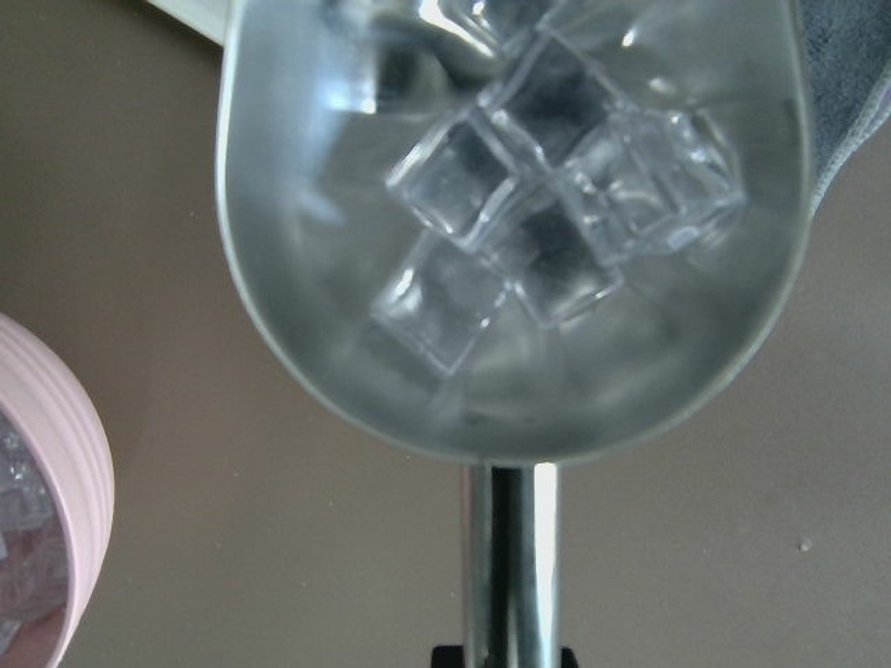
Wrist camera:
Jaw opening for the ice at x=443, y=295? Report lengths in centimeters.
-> 1.8 centimeters
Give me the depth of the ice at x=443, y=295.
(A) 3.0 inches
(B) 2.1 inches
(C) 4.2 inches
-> C
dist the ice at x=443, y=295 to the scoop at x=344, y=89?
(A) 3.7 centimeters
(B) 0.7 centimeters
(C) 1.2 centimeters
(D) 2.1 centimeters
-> A
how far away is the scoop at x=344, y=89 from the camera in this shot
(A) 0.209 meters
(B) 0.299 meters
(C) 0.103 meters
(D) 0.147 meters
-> C
